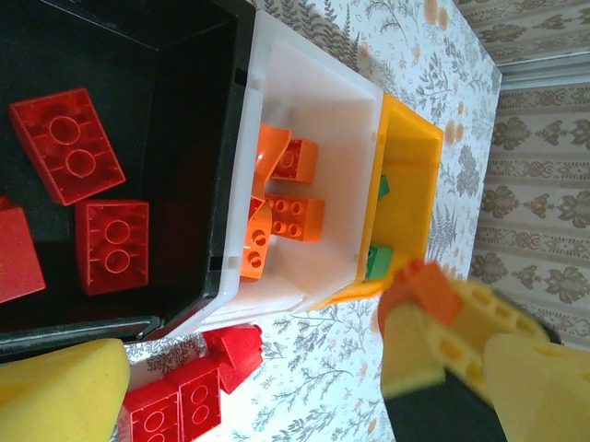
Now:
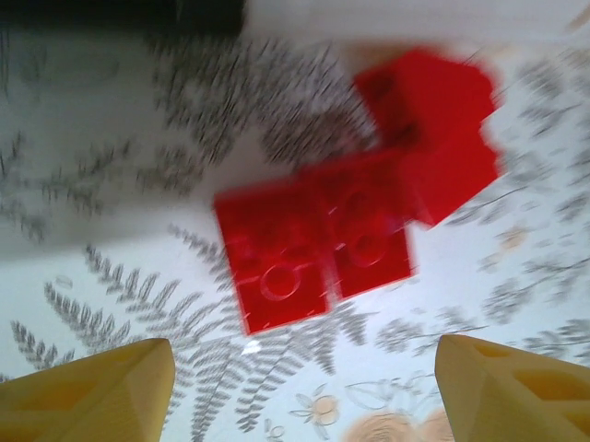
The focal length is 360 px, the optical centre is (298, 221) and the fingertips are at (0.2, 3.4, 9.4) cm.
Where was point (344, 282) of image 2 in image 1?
[187, 435]
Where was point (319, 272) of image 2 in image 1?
[175, 432]
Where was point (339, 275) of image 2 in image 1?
[185, 431]
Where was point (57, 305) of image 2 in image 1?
out of view
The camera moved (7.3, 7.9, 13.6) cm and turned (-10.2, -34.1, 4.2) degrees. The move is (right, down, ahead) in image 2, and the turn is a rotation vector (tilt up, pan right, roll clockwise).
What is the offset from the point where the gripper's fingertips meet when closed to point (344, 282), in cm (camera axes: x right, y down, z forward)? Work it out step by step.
In image 1: (187, 435)
Lens distortion: small
Corrected for the turn = (187, 435) rotated by (10.2, 34.1, -4.2) degrees = (421, 356)
Disparity in x = 421 - 344 = 77 px
Pixels from centre = 421 - 298 = 123 px
Depth = (focal length * move right - pixels from centre * move ahead) / disparity = (360 * 7.3 - 123 * 13.6) / 77 = (2628 - 1672.8) / 77 = 955.2 / 77 = 12.4 cm
Right of the camera = (x - centre x) * depth / focal length = (344 - 298) * 12.4 / 360 = 1.6 cm
Down from the camera = (y - centre y) * depth / focal length = (282 - 221) * 12.4 / 360 = 2.1 cm
Offset = (right, down, depth) - fingertips = (1.6, 2.1, 12.4) - (0.2, 3.4, 9.4) = (1.4, -1.3, 3.0) cm
Between the fingers? no
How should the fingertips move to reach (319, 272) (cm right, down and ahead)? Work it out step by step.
In image 1: (175, 432)
Lens distortion: small
Corrected for the turn = (175, 432) rotated by (10.2, 34.1, -4.2) degrees = (410, 351)
Disparity in x = 410 - 319 = 91 px
Pixels from centre = 410 - 298 = 112 px
Depth = (focal length * move right - pixels from centre * move ahead) / disparity = (360 * 7.3 - 112 * 13.6) / 91 = (2628 - 1523.2) / 91 = 1104.8 / 91 = 12.1 cm
Right of the camera = (x - centre x) * depth / focal length = (319 - 298) * 12.1 / 360 = 0.7 cm
Down from the camera = (y - centre y) * depth / focal length = (272 - 221) * 12.1 / 360 = 1.7 cm
Offset = (right, down, depth) - fingertips = (0.7, 1.7, 12.1) - (0.2, 3.4, 9.4) = (0.5, -1.7, 2.7) cm
Between the fingers? no
